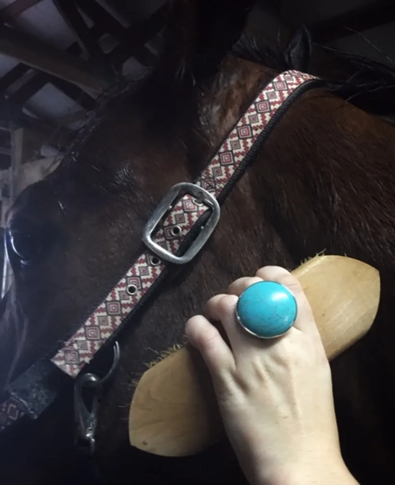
<question>Based on this photo, what's the distance between the surface at x=112, y=175 and the metal snap hook seen at x=80, y=404 (cm)? Answer in JSON.</question>
<answer>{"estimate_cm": 15.7}</answer>
<question>Distance of the surface at x=148, y=112 from the lens (cm)? Answer in JSON.</question>
<answer>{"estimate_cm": 54.2}</answer>
<question>Could you estimate how far the round turquoise stone is from the camera (cm)? Answer in JSON.</question>
<answer>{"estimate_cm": 40.5}</answer>
<question>Estimate the distance between the camera and the metal buckle. (in cm) Answer in JSON.</question>
<answer>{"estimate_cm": 49.8}</answer>
